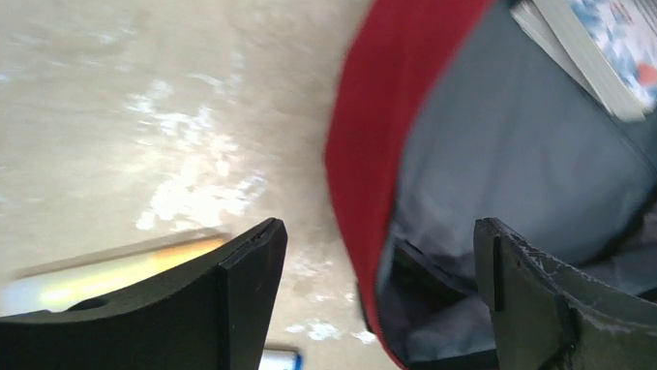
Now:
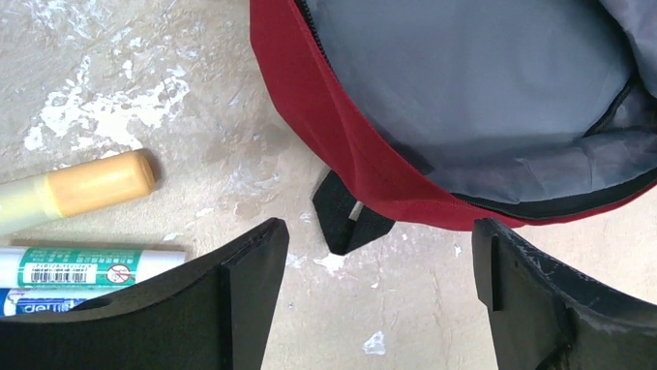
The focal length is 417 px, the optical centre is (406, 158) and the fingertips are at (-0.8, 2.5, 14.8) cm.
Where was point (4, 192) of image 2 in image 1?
[122, 264]
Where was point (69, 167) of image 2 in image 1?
[169, 244]
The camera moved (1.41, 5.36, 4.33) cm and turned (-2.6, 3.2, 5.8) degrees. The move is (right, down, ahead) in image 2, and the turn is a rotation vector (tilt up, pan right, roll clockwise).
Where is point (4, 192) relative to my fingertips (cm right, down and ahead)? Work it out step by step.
Same point in image 1: (122, 264)
Lens distortion: small
With the camera's turn undone = (122, 264) rotated by (2.6, -3.2, -5.8) degrees = (102, 278)
Parallax in x = 102 - 4 = 98 px
Pixels from centre = 102 - 406 = -304 px
Depth = (focal length * move right - pixels from centre * move ahead) / parallax = (417 * 1.41 - (-304) * 4.33) / 98 = (587.97 - (-1316.32)) / 98 = 1904.29 / 98 = 19.4 cm
Right of the camera ≈ -19.0 cm
Down from the camera ≈ 1.6 cm
From the fingertips = (right, down, depth) - fingertips = (-19.0, 1.6, 19.4) - (-0.8, 2.5, 14.8) = (-18.2, -0.9, 4.6) cm
Between the fingers? no
